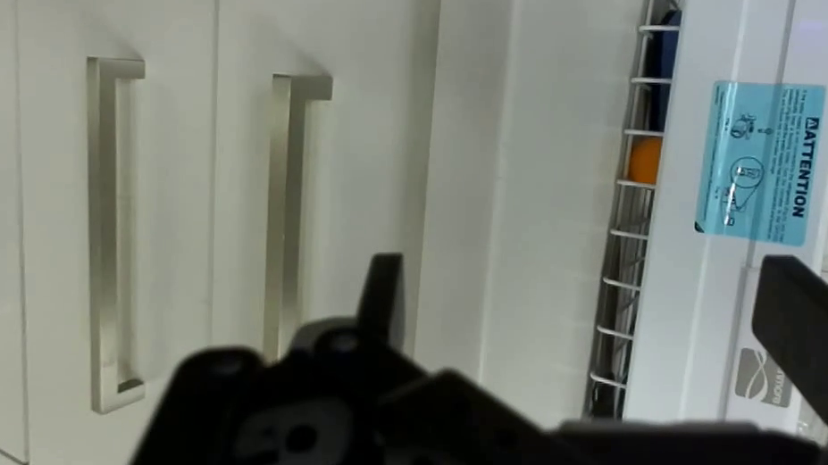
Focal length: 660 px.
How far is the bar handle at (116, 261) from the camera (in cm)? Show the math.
True size ≈ 23.4 cm
Endpoints: (116, 59), (116, 409)
Size in pixels = 409 − 59 = 350 px
Distance = focal length × true size ÷ size in pixels = 660 × 23.4 ÷ 350 = 44.1 cm
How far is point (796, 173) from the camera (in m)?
0.387
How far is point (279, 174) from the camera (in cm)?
32.9
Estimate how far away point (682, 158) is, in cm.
41.8
